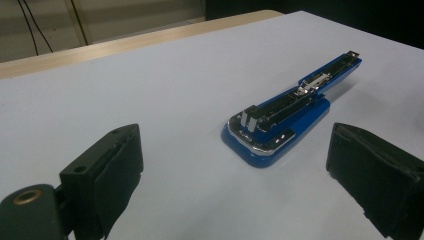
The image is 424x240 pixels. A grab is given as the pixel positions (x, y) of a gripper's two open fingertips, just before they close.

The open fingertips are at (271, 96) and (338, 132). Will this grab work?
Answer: Yes

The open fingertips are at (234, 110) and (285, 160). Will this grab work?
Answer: No

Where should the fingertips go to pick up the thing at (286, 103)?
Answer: [[283, 89], [337, 125]]

